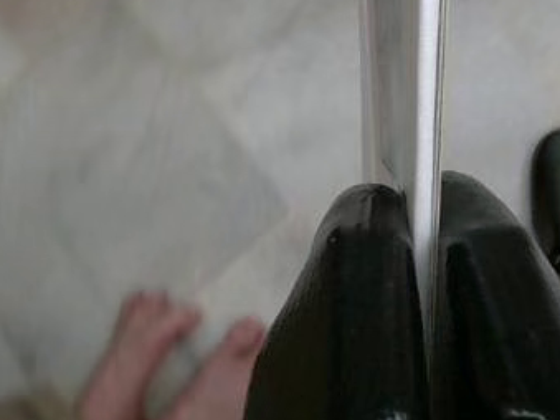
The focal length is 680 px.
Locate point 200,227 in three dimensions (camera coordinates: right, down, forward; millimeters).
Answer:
(-81, 17, 723)

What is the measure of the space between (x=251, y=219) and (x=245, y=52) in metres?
0.17

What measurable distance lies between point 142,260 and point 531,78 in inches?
17.58

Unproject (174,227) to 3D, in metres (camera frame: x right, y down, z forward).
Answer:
(-0.110, 0.017, 0.734)

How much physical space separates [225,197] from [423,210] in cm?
63.8

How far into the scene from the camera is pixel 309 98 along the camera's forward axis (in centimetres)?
67.3

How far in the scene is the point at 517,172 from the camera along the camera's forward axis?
0.61 meters

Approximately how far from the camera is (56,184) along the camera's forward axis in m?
0.80

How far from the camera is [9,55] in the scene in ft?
2.76

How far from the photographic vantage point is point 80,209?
0.78 metres

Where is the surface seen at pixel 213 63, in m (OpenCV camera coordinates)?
(-0.069, -0.155, 0.710)

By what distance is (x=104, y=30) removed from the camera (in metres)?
0.77

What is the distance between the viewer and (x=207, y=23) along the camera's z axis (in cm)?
71.2

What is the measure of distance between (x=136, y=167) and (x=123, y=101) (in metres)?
0.08

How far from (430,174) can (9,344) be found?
2.817 feet

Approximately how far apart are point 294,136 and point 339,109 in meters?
0.05

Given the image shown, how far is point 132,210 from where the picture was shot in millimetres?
754

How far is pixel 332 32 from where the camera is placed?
0.66m
